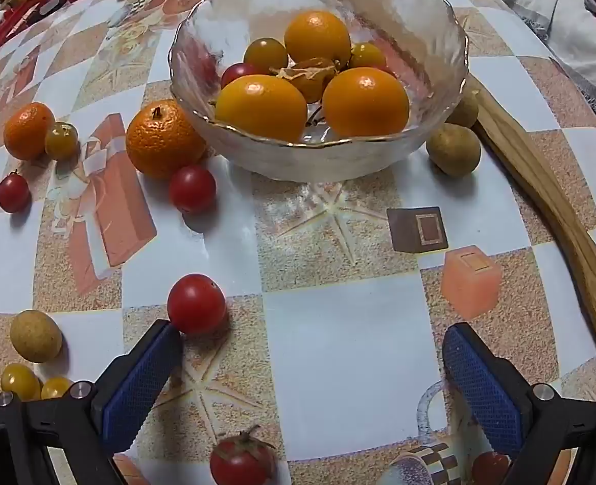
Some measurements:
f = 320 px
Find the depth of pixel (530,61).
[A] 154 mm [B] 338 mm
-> A
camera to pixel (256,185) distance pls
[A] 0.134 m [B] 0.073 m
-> A
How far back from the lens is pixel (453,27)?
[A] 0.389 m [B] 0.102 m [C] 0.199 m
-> B
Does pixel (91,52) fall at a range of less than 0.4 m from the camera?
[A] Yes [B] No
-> A
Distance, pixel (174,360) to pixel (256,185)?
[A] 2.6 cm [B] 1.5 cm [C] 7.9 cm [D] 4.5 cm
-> C
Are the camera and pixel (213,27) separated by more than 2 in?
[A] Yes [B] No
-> A
